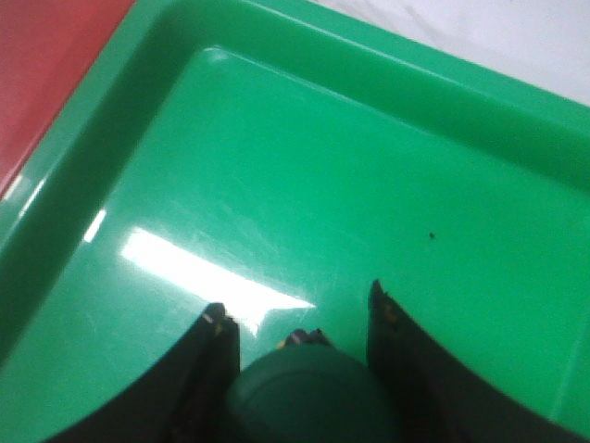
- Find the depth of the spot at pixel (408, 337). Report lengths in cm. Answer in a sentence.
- It's 9.1 cm away.
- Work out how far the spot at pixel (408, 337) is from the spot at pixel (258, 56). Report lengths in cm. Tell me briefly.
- Roughly 17.6 cm in a straight line.
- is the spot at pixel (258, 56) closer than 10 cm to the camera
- no
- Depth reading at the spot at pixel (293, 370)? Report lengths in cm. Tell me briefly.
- Around 9.1 cm.
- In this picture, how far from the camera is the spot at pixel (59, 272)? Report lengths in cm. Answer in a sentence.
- The depth is 20.5 cm.
